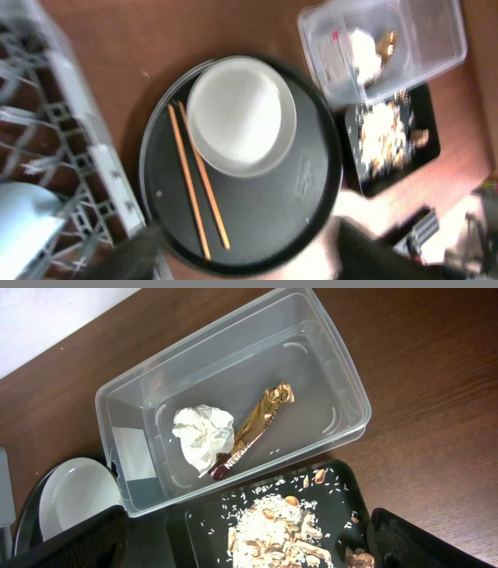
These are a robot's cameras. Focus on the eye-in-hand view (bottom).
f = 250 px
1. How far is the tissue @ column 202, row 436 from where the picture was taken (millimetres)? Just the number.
353
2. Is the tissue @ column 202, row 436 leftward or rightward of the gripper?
left
